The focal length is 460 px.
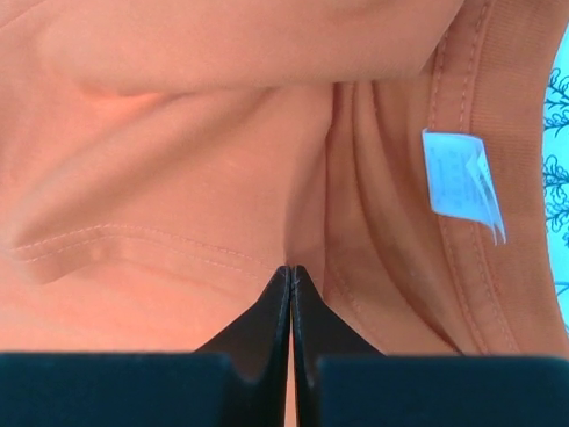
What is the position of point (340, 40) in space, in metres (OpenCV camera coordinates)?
(0.015, -0.045, 0.118)

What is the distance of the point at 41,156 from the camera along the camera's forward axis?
0.587 ft

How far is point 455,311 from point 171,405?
0.439 feet

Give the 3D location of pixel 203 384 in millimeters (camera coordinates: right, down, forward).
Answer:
(-6, 13, 33)

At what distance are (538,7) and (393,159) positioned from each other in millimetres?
54

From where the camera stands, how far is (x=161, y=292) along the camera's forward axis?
0.20 m

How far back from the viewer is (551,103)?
121 mm

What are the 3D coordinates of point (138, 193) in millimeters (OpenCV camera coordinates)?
(-54, -8, 172)

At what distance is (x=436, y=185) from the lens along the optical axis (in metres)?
0.13

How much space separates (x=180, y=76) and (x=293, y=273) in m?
0.07

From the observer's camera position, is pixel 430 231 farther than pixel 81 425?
Yes

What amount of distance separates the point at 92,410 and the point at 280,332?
0.202 ft

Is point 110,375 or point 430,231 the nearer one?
point 110,375

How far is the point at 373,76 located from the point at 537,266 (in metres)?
0.07

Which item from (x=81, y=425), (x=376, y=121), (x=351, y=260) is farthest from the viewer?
(x=351, y=260)

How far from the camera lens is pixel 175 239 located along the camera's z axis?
17.7 centimetres

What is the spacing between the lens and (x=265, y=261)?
16.6cm

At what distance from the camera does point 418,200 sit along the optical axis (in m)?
0.14

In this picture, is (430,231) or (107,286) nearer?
(430,231)

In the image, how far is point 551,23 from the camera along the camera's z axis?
11.3 cm

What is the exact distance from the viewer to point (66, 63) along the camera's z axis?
6.17 inches

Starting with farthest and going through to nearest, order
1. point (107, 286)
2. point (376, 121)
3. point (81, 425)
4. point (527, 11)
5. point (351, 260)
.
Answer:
1. point (107, 286)
2. point (351, 260)
3. point (376, 121)
4. point (527, 11)
5. point (81, 425)

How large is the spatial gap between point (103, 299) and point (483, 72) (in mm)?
182
